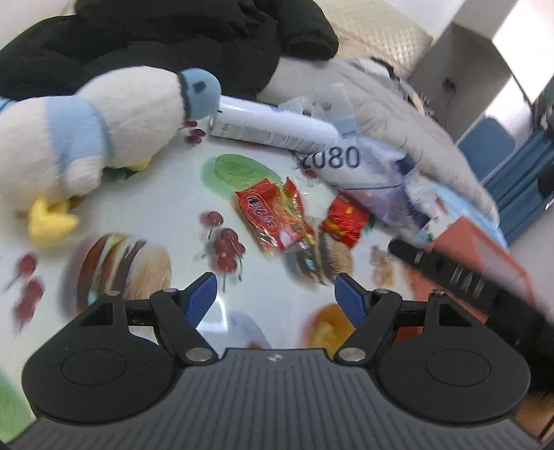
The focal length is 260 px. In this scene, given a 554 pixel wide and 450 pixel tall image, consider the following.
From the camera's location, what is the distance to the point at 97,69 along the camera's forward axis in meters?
0.274

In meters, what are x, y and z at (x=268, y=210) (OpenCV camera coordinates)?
(-0.009, -0.007, 0.285)

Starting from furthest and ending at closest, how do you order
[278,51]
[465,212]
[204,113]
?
[465,212]
[278,51]
[204,113]

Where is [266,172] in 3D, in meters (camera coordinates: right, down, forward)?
(-0.015, -0.061, 0.349)

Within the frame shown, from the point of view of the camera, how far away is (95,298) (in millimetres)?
166

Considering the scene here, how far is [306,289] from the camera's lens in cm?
26.3

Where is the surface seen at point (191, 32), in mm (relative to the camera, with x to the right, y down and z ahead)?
(-143, -311, 335)

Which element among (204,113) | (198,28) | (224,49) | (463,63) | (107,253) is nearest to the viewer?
(107,253)

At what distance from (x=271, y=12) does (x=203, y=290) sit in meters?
0.644

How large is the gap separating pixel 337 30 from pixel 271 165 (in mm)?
1544

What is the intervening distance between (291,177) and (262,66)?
237mm

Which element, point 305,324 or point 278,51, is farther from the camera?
point 278,51

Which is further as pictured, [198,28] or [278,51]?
[278,51]

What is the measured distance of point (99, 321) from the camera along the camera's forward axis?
2.83 inches

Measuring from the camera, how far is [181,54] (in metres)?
0.328

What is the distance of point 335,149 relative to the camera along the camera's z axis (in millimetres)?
371

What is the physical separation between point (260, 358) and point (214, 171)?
0.910 feet

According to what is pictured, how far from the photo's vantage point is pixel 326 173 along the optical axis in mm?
381

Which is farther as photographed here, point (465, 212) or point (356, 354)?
point (465, 212)

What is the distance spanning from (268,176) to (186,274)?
179 millimetres

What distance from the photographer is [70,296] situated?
0.507 feet

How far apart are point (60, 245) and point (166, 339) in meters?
0.195

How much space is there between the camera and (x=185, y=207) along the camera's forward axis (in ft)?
0.858
